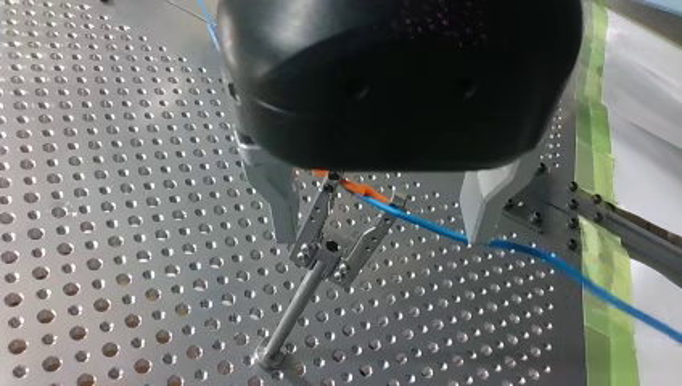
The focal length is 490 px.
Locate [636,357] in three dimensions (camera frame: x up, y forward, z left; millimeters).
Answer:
(-124, 406, -240)

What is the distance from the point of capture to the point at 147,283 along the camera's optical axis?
0.302 meters

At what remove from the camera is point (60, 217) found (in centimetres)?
31.0

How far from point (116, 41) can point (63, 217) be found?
19.3 centimetres

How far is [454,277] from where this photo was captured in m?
0.391

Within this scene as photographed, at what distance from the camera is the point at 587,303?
427mm

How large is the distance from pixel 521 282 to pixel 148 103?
343 millimetres

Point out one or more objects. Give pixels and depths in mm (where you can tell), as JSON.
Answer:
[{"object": "orange-tabbed fork clip", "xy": [338, 237], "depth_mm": 219}, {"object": "blue cable", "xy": [555, 261]}]

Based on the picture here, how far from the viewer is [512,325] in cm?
38.1

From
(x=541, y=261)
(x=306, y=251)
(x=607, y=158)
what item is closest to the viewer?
(x=306, y=251)

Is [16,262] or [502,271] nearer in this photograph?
[16,262]

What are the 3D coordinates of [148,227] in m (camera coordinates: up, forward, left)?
(-0.013, 0.327, 0.132)

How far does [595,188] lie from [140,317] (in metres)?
0.476

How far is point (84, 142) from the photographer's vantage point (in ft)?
1.152

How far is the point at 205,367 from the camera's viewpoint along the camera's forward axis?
0.930ft

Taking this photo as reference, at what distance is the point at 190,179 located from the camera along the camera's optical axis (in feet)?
1.190

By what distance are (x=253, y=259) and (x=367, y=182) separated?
133 mm

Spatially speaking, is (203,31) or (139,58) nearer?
(139,58)
